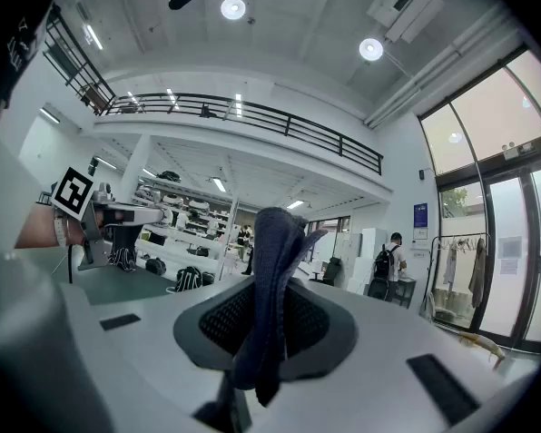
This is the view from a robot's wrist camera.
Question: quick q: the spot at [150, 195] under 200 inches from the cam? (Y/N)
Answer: Y

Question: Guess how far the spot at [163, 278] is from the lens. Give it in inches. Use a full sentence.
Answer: The spot at [163, 278] appears at a camera distance of 69.3 inches.

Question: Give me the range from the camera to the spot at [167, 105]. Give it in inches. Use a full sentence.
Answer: The camera is separated from the spot at [167, 105] by 82.9 inches.

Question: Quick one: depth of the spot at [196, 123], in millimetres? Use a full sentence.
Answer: The spot at [196, 123] sits 1921 millimetres from the camera.

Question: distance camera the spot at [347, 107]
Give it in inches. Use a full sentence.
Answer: The z-distance from the camera to the spot at [347, 107] is 111.8 inches.

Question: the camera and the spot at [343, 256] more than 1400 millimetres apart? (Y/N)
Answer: Y

